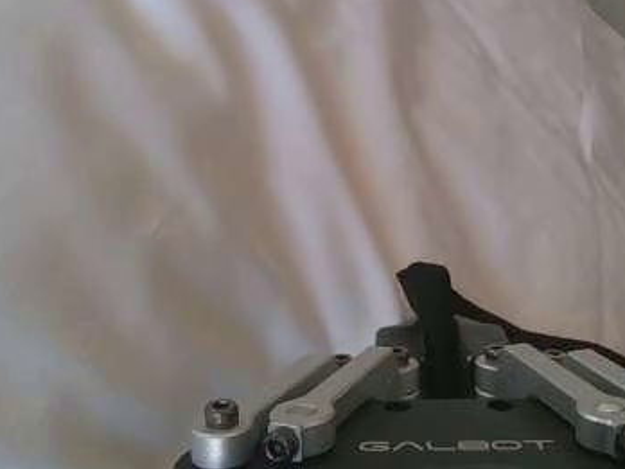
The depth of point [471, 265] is 299 millimeters.
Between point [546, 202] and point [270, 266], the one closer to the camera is point [270, 266].
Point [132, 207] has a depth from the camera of 180 millimeters.
